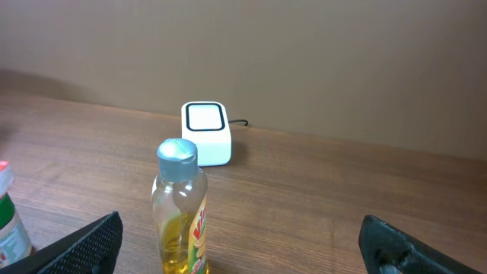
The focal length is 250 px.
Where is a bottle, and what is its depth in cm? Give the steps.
Location: (179, 193)
Edge pixels: (152, 207), (204, 205)
Apparent span = √((204 - 152)² + (207 - 205)²) = 52 px
Physical span ≈ 4.3 cm
Depth = focal length × physical span / apparent span = 250 × 4.3 / 52 = 20.7 cm
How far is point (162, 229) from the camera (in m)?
0.21
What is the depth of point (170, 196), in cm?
19.5
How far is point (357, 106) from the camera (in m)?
0.57
